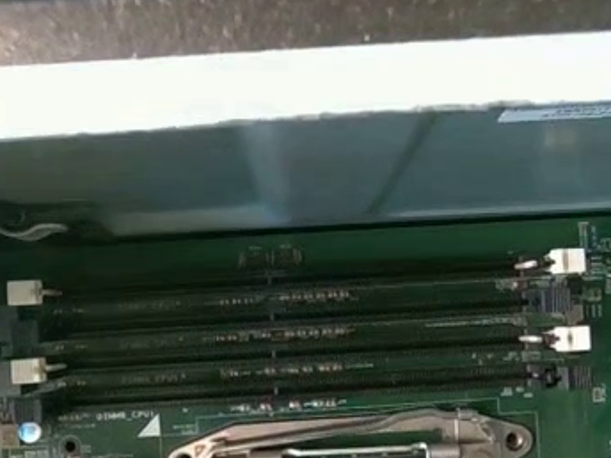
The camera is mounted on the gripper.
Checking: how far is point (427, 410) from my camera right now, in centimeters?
19.1 cm, roughly.
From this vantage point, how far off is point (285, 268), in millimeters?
199 mm.
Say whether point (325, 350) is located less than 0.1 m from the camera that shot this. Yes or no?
no
